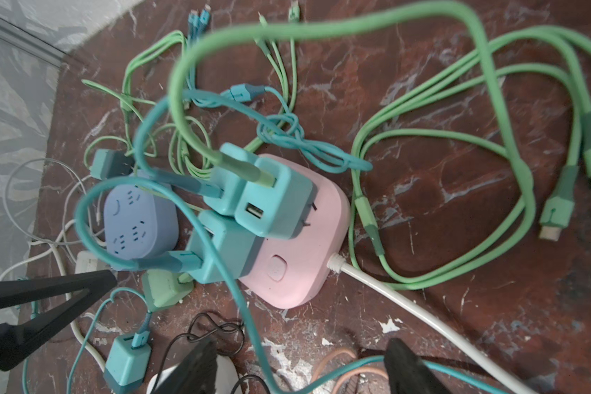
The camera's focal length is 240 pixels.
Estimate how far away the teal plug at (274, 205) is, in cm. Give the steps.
Real size ≈ 3.9 cm
Opposite edges: (261, 237), (290, 168)
Apparent size = √((290 − 261)² + (237 − 168)²) = 75 px
Depth = focal length × real size / apparent size = 240 × 3.9 / 75 = 12.5 cm
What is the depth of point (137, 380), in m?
0.27
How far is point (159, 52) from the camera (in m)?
0.34
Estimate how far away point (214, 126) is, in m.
0.27
